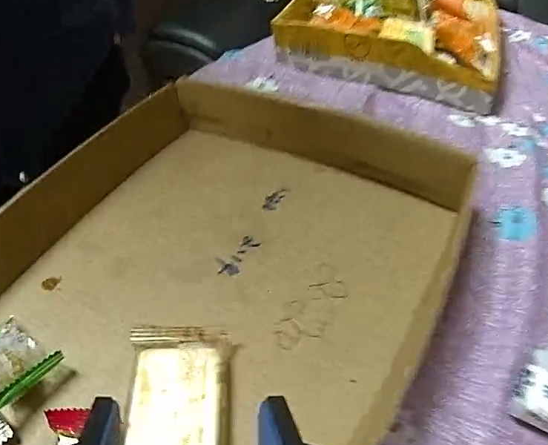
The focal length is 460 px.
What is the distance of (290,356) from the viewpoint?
18.1cm

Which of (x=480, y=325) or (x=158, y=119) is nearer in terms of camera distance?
(x=480, y=325)

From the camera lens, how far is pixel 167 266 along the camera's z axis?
0.221m

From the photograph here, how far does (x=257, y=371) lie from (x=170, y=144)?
0.184m

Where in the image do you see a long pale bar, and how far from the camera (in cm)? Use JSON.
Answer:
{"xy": [176, 439], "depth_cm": 14.4}

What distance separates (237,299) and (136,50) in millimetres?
1253

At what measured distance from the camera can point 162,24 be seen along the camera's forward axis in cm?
123.5

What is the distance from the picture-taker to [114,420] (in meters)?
0.097

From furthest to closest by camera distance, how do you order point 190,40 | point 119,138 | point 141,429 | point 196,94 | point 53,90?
point 190,40 → point 53,90 → point 196,94 → point 119,138 → point 141,429

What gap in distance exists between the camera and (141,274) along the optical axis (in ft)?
0.715

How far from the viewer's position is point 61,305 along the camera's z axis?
206 mm

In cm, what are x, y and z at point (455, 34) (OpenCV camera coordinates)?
(17.4, -17.8, 37.7)

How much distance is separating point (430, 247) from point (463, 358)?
0.211 feet

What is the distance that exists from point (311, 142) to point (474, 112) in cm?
15.1

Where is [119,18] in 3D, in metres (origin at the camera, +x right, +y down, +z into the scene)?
(-0.169, -0.249, 0.482)

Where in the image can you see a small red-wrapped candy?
(69,426)

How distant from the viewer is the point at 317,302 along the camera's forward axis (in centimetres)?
20.0

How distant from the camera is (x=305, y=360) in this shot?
17.9cm

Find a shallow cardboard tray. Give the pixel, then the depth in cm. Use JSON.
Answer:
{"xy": [451, 254], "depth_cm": 18.3}

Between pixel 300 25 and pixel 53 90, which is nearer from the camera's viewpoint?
pixel 300 25
